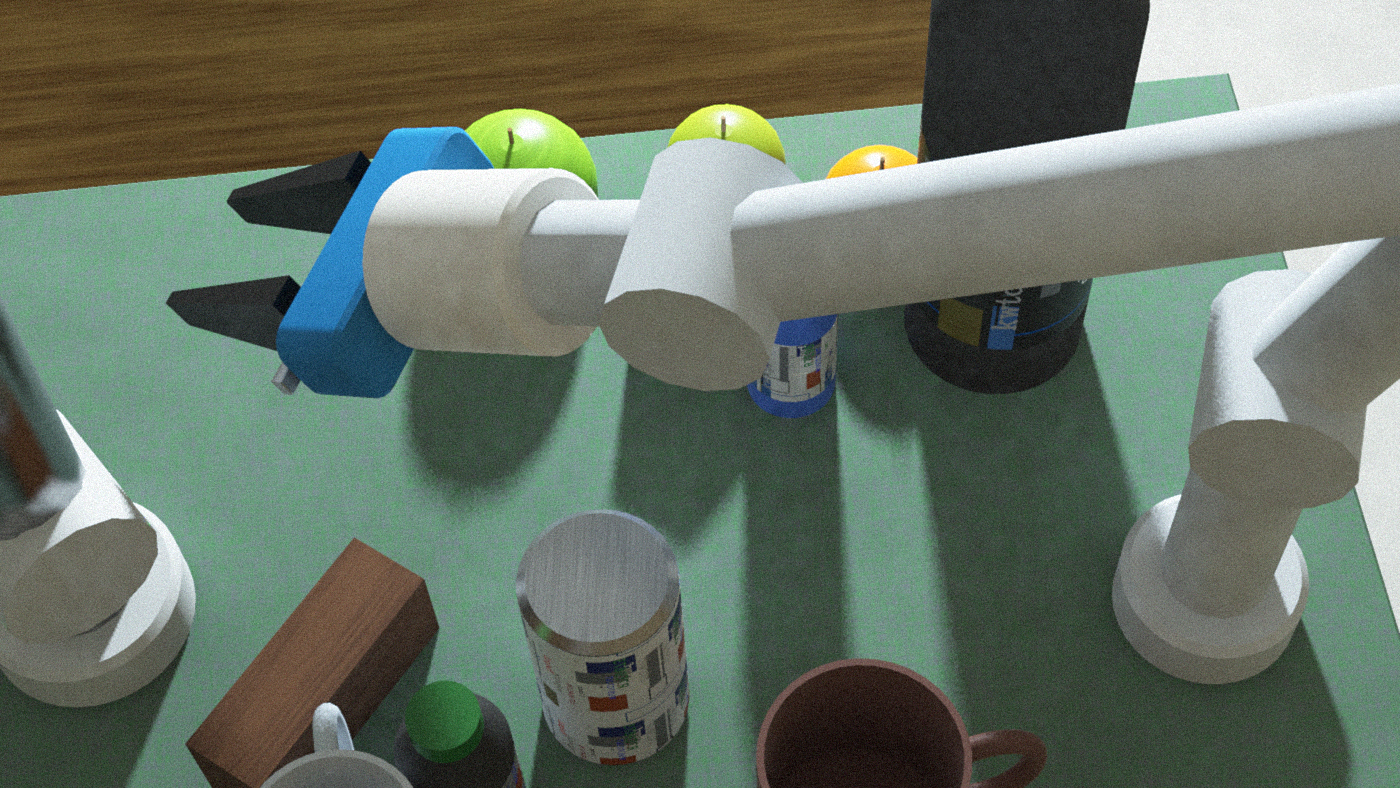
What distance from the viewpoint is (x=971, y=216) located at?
716mm

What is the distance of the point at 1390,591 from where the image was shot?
6.079 ft

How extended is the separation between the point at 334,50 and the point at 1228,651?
79.5 centimetres

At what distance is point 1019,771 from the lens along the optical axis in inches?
35.07

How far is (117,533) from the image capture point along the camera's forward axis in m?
0.887

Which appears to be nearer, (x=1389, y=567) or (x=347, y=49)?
(x=347, y=49)

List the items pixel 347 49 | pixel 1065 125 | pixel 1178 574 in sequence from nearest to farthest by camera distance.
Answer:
pixel 1065 125 < pixel 1178 574 < pixel 347 49

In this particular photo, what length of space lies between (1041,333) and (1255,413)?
22.5 centimetres

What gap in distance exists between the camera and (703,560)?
0.994 m

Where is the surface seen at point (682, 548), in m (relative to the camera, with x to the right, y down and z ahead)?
(-0.008, 0.072, 0.998)

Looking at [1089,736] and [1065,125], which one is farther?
[1089,736]

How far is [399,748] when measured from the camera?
0.867 meters

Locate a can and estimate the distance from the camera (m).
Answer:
(605, 635), 0.841 m

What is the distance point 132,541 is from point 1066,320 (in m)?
0.435

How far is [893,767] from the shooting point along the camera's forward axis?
933mm

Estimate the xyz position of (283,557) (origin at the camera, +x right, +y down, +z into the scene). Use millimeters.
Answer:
(-196, 77, 1002)

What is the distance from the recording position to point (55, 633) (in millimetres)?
905

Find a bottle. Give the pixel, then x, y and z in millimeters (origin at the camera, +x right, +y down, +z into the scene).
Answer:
[455, 741], at (-97, 137, 841)

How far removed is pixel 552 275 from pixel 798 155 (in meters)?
0.351
